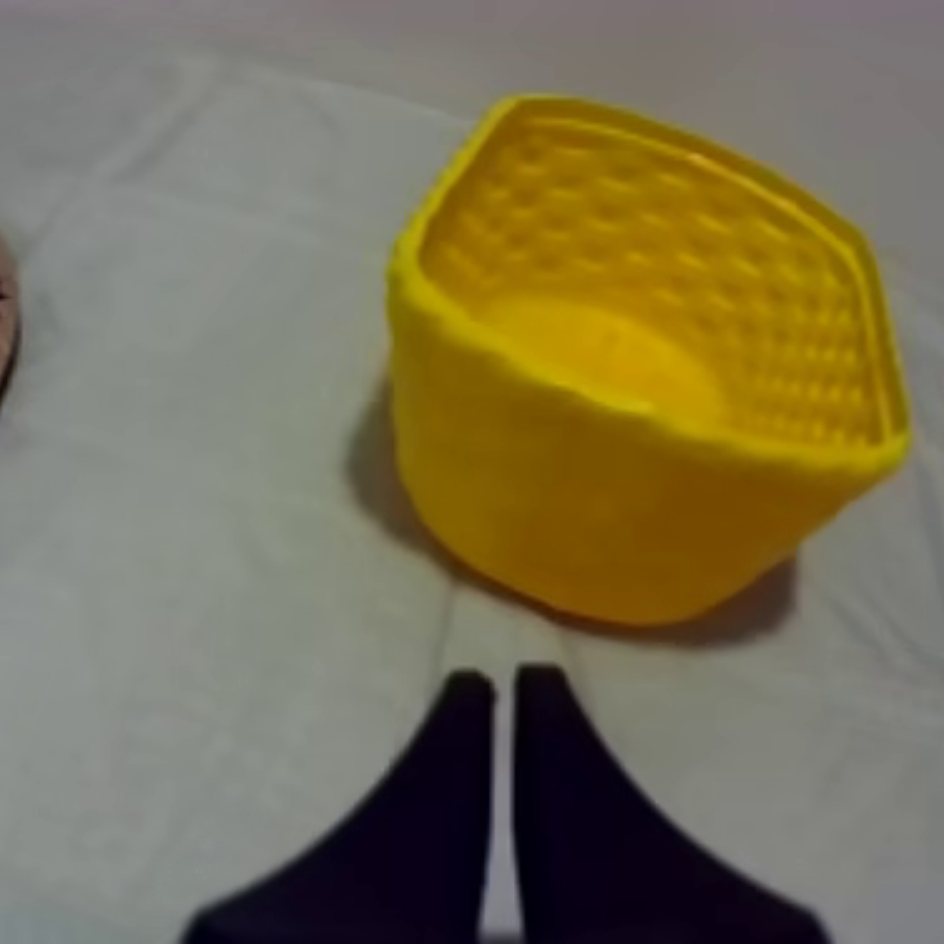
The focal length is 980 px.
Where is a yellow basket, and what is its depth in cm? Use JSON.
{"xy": [686, 357], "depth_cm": 47.5}
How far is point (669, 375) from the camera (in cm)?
46.3
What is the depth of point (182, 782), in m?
0.261
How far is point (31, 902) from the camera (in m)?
0.219
